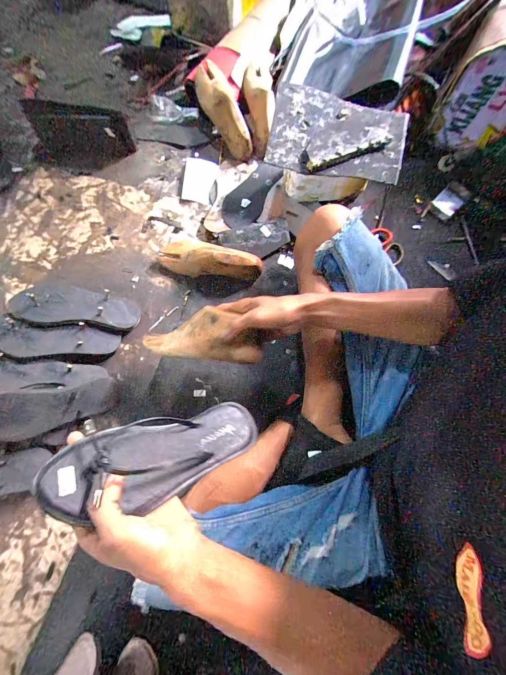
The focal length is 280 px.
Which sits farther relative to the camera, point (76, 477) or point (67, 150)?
point (67, 150)

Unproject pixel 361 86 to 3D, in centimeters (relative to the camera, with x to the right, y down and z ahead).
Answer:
(28.4, -66.9, 76.1)

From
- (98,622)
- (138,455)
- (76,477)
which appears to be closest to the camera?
(76,477)

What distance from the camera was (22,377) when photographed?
0.511 metres

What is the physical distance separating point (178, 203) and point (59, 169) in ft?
1.092

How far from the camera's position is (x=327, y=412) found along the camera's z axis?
470mm

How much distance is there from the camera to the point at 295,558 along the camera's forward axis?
14.98 inches

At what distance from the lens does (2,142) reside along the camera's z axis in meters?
0.662

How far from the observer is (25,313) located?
0.522m

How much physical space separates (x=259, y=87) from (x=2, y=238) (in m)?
0.727

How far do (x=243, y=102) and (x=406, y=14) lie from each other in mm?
427

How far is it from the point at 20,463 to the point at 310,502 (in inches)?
20.31

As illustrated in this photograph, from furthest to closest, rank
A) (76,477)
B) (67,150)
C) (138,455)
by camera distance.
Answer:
(67,150)
(138,455)
(76,477)

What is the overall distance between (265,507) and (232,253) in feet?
1.459

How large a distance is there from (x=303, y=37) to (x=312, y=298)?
69.6cm

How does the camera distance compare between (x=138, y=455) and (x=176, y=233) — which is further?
(x=176, y=233)

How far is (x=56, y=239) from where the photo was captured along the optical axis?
0.641 metres

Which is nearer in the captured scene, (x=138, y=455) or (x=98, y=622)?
(x=138, y=455)

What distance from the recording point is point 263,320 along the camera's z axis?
1.344 feet

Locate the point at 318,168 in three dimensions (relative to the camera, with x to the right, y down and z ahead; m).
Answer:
(0.123, -0.324, 0.545)

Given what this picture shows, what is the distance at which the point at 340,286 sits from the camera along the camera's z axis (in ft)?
1.587

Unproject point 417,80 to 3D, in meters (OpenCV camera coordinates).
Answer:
(0.341, -0.537, 0.602)

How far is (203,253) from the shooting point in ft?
1.826
